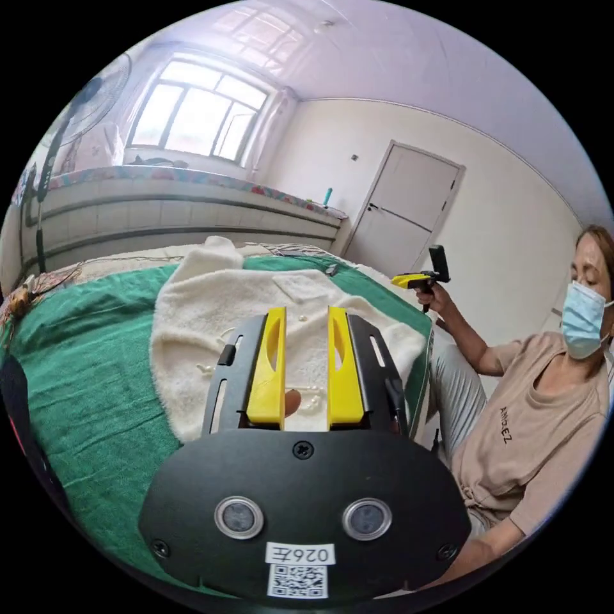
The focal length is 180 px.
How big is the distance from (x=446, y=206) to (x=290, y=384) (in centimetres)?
273.0

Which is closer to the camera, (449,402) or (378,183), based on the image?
(449,402)

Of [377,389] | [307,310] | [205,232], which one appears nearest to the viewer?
[377,389]

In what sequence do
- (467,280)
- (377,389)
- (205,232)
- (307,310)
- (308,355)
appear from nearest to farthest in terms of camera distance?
1. (377,389)
2. (308,355)
3. (307,310)
4. (205,232)
5. (467,280)

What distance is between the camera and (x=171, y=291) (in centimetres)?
32.7

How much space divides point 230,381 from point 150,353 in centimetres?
27.2

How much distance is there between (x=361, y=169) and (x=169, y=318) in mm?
3077

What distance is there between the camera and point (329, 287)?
2.220 feet

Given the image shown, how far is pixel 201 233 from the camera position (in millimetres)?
1155

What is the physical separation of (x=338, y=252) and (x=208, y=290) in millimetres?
2642

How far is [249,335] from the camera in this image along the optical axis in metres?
0.096

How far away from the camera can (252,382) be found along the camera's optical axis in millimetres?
74

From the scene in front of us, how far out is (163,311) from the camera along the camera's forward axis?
0.285 m

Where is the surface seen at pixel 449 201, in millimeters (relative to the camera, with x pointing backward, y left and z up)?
(-1635, -1804, 1452)

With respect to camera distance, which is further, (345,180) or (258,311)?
(345,180)

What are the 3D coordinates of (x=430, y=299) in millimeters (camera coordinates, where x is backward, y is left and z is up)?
(-474, -363, 42)

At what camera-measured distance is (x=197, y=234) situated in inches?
44.77

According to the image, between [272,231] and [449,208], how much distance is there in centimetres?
224.2

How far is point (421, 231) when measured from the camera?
6.501 ft

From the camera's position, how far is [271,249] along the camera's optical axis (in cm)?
92.3

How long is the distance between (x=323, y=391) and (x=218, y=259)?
18.18 inches

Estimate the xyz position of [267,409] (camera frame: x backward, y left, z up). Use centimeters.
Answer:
(-6.5, 1.7, -3.8)

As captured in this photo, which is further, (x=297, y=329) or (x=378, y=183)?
(x=378, y=183)
